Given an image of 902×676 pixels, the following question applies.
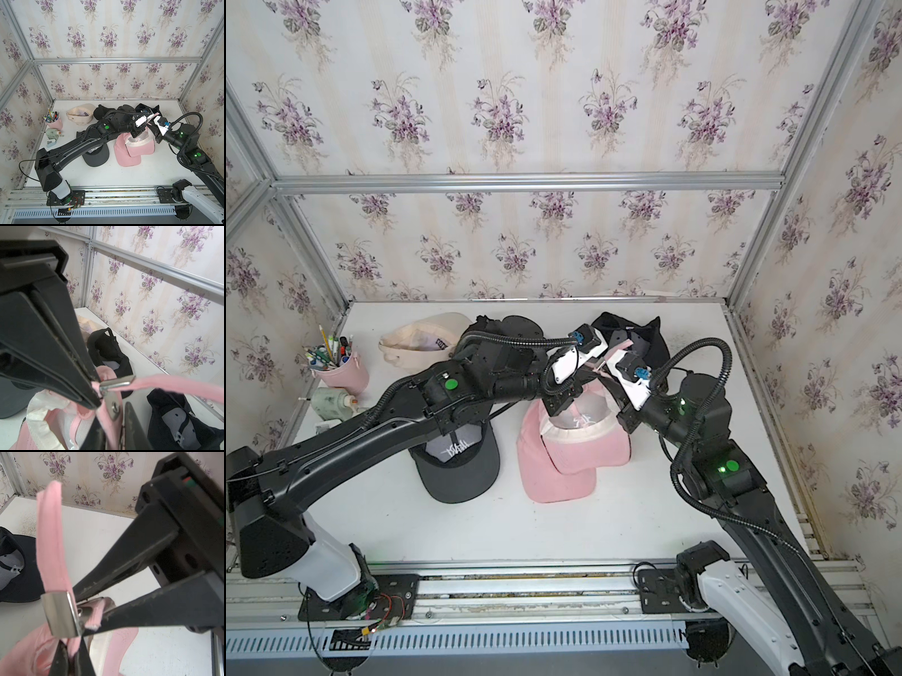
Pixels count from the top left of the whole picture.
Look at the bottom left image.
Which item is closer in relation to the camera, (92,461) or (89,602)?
(89,602)

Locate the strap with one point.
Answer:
(50,536)

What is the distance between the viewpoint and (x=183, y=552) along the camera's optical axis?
10.2 cm

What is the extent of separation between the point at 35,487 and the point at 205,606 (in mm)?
761

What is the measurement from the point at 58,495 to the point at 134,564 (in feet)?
0.19

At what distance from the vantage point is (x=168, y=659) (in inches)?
15.31

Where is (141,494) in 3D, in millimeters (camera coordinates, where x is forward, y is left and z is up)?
(109, -18, 41)

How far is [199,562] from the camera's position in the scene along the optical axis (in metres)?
0.09

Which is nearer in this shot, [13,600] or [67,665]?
[67,665]

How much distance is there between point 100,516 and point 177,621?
527 millimetres

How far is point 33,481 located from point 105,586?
0.71 m

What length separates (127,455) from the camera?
503 mm

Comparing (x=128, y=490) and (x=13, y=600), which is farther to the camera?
(x=128, y=490)

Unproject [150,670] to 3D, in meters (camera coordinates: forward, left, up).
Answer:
(0.375, -0.069, -0.195)

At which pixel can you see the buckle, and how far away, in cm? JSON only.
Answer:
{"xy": [60, 615], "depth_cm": 7.9}

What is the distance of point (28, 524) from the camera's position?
1.785 ft

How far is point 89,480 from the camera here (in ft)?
1.94

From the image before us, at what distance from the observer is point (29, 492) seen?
684 mm

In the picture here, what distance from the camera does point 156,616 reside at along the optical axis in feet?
0.30
